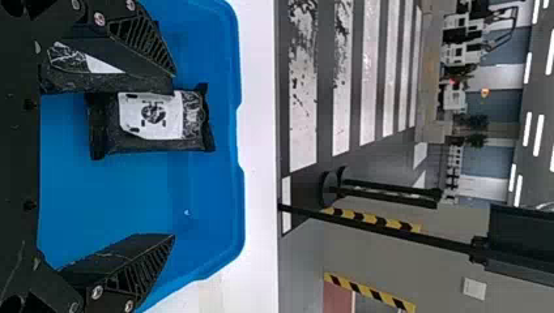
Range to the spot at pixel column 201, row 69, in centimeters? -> 35.4 centimeters.
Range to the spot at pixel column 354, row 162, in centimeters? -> 314.0 centimeters.
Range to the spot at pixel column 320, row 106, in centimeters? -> 234.5 centimeters.
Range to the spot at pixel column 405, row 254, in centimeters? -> 220.9 centimeters.
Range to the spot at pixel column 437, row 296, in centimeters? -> 211.5 centimeters.
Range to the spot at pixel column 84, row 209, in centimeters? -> 28.7 centimeters.
